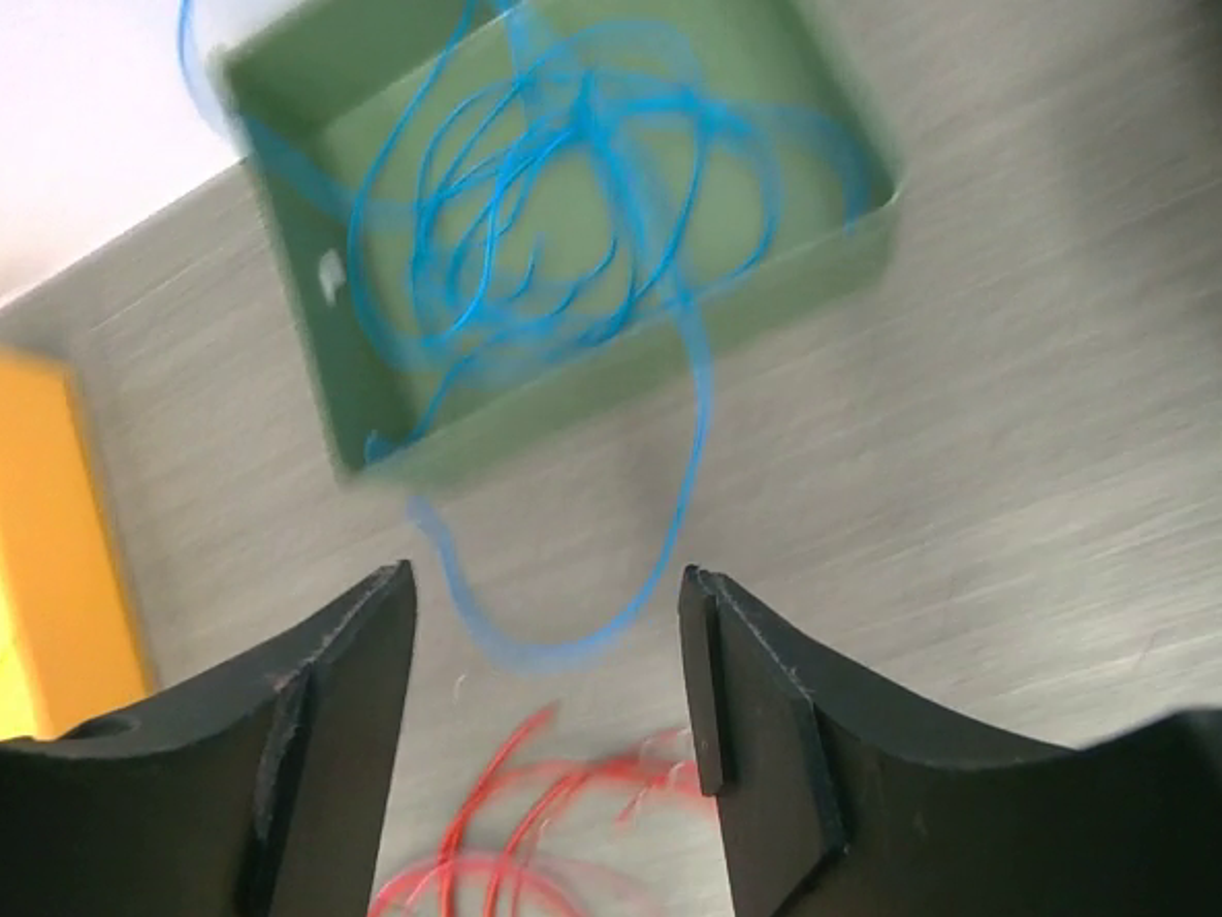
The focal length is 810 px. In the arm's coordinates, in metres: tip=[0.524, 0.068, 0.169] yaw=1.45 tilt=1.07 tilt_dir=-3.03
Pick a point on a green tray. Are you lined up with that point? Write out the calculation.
Green tray: at (335, 71)
Going straight down, the gripper lands at: (719, 606)
Error right in the image ≈ -0.149 m
Error up in the image ≈ 0.221 m
Image right, in the arm's axes = (cos(yaw), sin(yaw)) = (cos(1.45), sin(1.45)) = (0.121, 0.993)
Image up, in the arm's axes = (-sin(yaw), cos(yaw)) = (-0.993, 0.121)
Move = error right * image right + error up * image up = -0.149 * (0.121, 0.993) + 0.221 * (-0.993, 0.121) = (-0.237, -0.121) m
Target = tip + move = (0.524, 0.068) + (-0.237, -0.121) = (0.287, -0.053) m
Distance to move = sqrt((-0.237)^2 + (-0.121)^2) = 0.266 m
Lined up (within 0.02 m)? 0.266 >= 0.02, so no
